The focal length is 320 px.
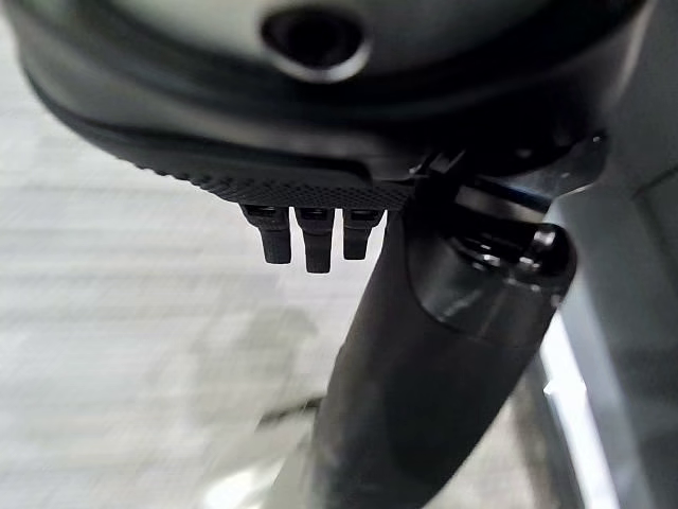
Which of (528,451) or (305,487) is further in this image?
(528,451)

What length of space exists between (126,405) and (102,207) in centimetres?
34.5

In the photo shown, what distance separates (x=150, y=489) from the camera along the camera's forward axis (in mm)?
454

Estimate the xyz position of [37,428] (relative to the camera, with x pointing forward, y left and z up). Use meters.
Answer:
(0.448, 0.450, -0.231)

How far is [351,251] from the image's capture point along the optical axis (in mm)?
176

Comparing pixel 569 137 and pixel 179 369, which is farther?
pixel 179 369

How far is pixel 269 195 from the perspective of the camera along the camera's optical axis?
0.260 ft

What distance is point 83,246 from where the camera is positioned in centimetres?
54.5

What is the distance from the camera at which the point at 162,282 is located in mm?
550

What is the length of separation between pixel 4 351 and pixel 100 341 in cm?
12.9

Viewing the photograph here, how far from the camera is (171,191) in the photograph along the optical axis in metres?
0.612

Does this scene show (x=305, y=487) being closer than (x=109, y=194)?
Yes

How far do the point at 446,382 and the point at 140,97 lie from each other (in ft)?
0.215

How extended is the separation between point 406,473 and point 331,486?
0.022 meters

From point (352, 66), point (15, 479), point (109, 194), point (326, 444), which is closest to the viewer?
point (352, 66)

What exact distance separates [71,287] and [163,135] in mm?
634

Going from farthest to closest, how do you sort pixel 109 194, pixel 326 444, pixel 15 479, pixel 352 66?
pixel 109 194 > pixel 15 479 > pixel 326 444 > pixel 352 66

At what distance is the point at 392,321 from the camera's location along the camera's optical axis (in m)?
0.059

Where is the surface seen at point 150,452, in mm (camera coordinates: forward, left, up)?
(468, 296, -271)

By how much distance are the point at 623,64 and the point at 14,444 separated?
702mm

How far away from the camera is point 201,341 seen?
1.743 feet

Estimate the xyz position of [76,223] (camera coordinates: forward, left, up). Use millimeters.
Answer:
(556, 480, 74)

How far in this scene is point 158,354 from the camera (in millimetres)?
511
